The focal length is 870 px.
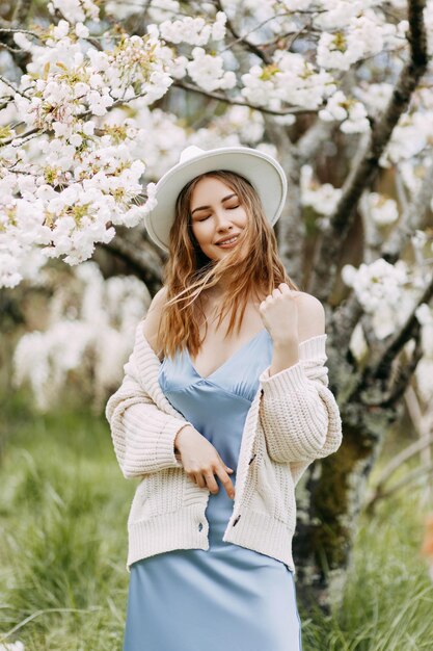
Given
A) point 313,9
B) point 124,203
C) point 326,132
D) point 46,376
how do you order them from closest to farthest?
point 124,203
point 313,9
point 326,132
point 46,376

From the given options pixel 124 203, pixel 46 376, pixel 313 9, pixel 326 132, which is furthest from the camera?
pixel 46 376

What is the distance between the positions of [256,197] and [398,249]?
1368 millimetres

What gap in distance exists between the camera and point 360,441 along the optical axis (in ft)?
11.5

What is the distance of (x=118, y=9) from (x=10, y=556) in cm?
262

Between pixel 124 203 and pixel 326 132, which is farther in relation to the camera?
pixel 326 132

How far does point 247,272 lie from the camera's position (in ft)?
7.59

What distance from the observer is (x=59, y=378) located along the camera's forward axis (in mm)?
7770

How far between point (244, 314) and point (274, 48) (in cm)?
170

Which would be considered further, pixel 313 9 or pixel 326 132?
pixel 326 132

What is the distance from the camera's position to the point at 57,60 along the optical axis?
7.41ft

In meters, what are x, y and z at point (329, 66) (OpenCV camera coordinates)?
(0.40, -0.92, 3.08)

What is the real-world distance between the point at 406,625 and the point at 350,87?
2281 mm

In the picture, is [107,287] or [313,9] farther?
[107,287]

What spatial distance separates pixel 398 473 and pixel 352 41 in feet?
13.6

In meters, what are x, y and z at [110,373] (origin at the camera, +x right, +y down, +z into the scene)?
(-0.94, 0.43, 7.70)

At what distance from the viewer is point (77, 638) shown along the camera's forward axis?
322 cm

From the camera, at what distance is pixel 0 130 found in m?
2.04

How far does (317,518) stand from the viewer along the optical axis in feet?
11.1

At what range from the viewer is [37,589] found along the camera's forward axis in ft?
12.0

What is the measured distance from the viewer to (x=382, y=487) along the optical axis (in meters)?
5.07

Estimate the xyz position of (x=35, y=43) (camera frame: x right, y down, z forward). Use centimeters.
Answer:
(-64, -100, 307)

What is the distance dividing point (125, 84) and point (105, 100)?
275 millimetres
